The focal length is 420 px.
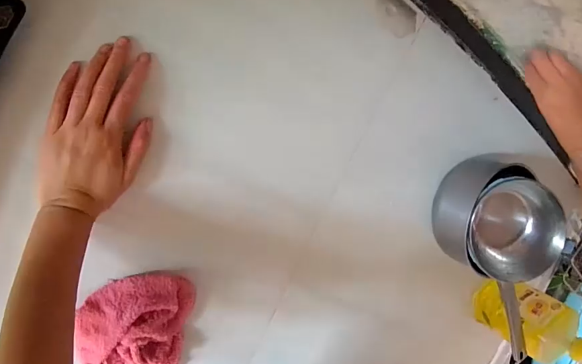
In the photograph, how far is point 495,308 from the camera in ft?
1.99

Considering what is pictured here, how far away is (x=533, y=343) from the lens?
0.51 m

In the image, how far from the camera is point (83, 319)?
37.2 centimetres

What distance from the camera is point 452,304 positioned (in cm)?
74.3

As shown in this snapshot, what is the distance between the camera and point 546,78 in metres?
0.38

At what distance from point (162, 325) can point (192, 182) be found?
0.15 meters

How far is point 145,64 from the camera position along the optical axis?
1.191ft

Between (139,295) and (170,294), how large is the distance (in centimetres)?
3.3

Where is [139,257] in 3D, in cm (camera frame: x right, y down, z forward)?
(-15.7, 7.2, 40.2)

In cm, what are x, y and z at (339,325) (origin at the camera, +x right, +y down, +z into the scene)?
(6.5, 19.5, 54.0)

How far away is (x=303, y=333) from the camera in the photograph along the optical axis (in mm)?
514

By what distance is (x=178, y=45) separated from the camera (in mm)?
382

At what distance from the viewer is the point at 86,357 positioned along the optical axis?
0.38 m

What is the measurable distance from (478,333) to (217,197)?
2.580 feet

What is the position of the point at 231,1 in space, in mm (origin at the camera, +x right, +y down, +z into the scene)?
(-63, -183, 388)
